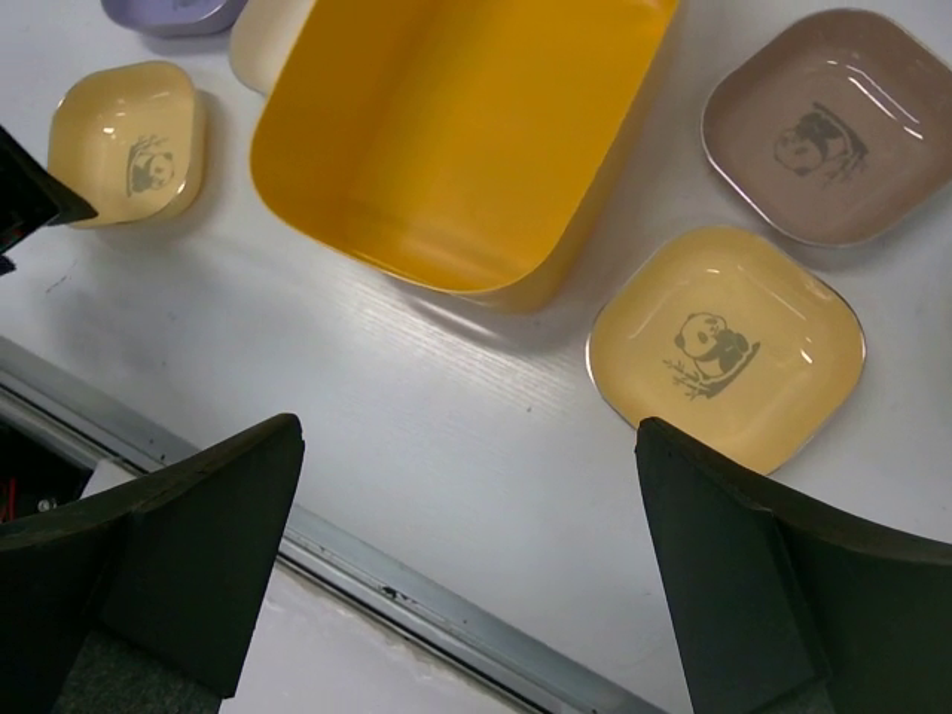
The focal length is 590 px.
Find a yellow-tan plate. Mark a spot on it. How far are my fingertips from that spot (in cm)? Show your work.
Where the fingertips would meet: at (466, 427), depth ≈ 14.9 cm
Yellow-tan plate: at (725, 342), depth ≈ 38.6 cm
Forward = object depth − fingertip depth = 38.6 − 14.9 = 23.7 cm
Right of the fingertips ≈ 16.2 cm
Down from the fingertips ≈ -2.6 cm
Total distance = √(forward² + right² + down²) = √(23.7² + 16.2² + (-2.6)²) = 28.8 cm
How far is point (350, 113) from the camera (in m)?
0.417
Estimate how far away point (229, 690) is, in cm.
11.0
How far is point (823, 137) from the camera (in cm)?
39.5
